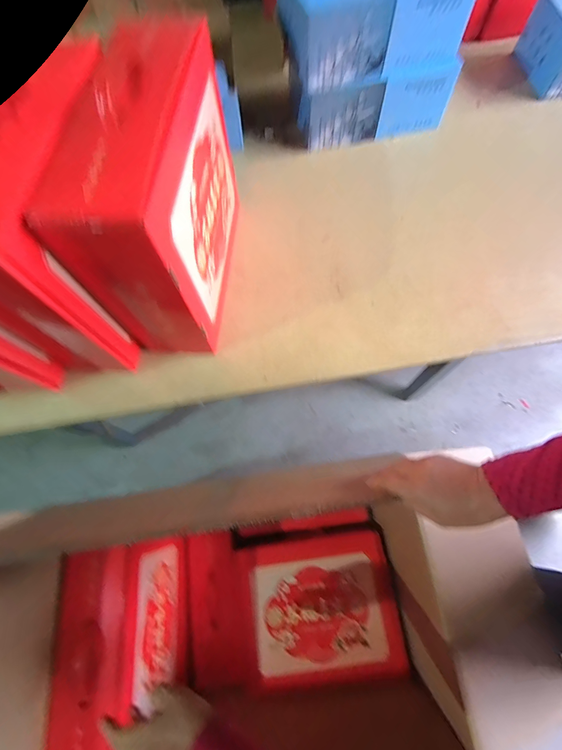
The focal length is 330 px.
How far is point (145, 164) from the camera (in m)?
0.409
